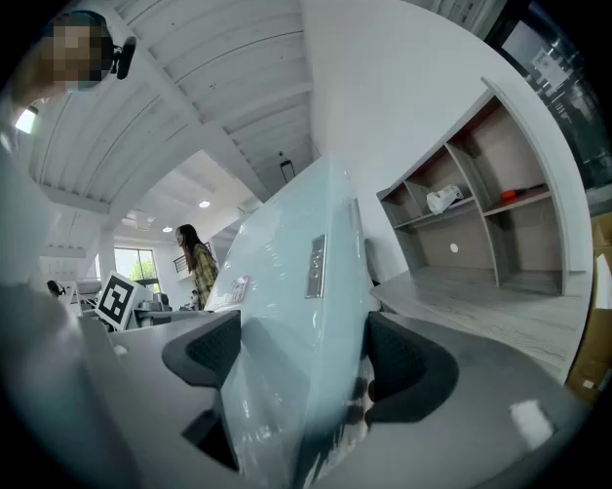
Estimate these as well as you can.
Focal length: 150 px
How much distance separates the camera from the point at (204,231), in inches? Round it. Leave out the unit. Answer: 211
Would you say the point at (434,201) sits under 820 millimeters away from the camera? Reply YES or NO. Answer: YES.
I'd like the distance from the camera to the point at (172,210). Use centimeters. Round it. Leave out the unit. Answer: 453
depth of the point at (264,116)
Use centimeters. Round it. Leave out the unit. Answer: 145
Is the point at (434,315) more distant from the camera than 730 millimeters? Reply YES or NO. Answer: NO.
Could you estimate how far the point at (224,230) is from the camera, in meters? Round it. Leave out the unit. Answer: 3.63
